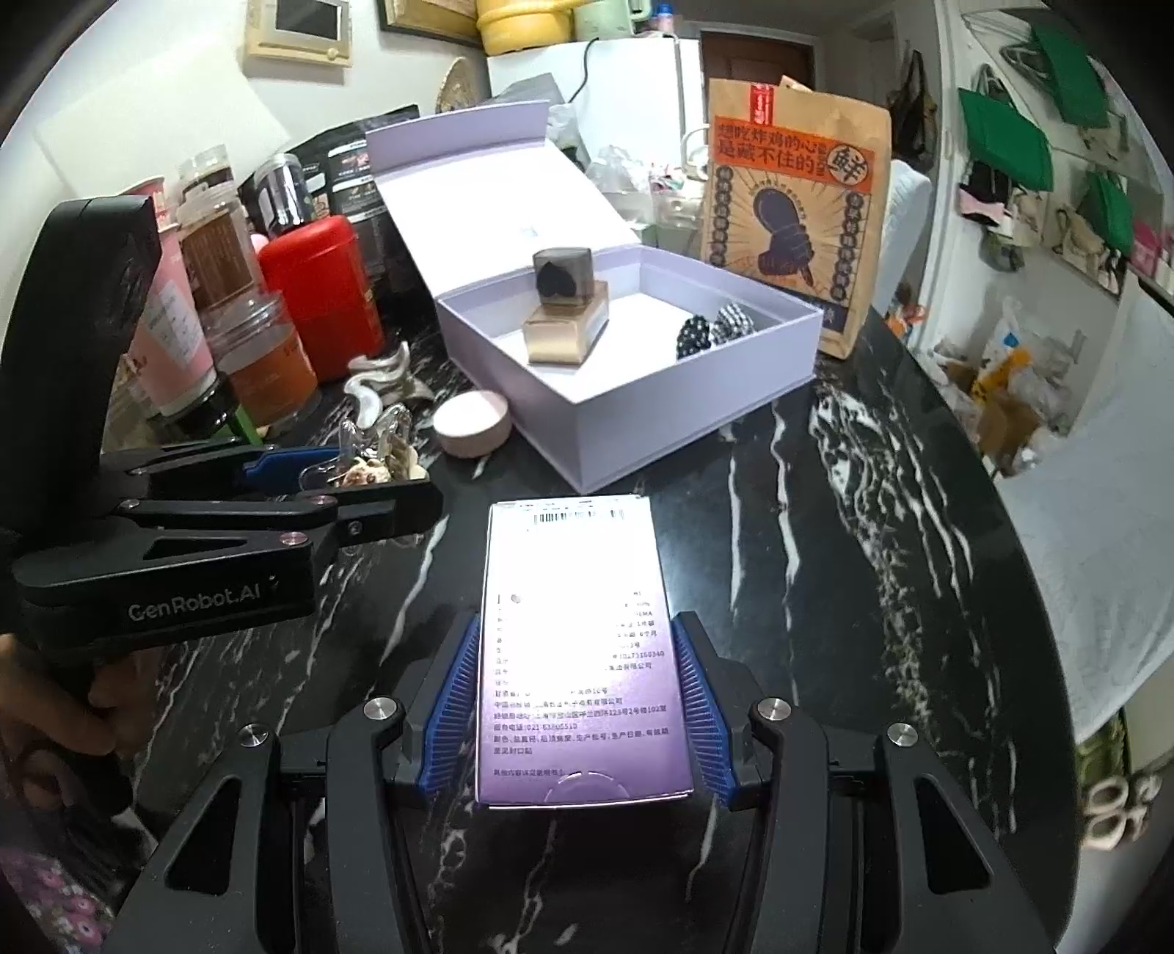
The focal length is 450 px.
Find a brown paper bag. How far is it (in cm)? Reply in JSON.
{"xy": [797, 194], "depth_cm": 27.1}
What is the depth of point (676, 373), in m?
0.231
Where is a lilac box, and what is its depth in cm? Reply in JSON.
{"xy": [475, 187], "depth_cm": 38.2}
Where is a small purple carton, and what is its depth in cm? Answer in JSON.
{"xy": [580, 720], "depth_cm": 9.5}
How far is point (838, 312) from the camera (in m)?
0.311
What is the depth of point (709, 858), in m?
0.118
